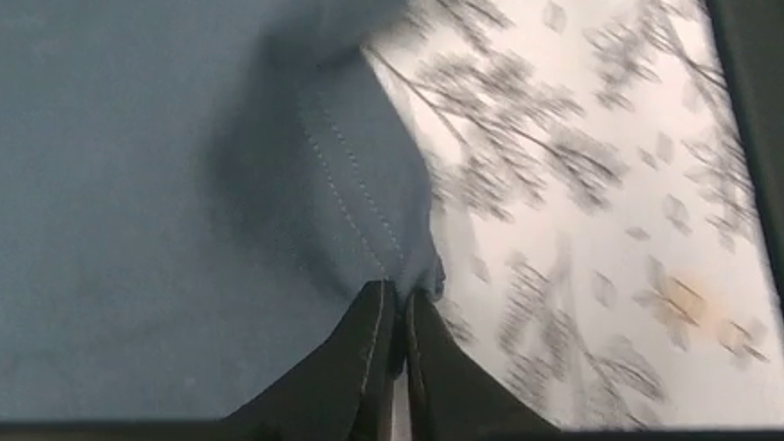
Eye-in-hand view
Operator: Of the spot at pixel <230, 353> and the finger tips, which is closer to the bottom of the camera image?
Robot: the spot at pixel <230, 353>
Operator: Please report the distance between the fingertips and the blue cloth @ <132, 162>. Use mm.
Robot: 65 mm
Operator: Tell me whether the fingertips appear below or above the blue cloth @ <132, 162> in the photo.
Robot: below
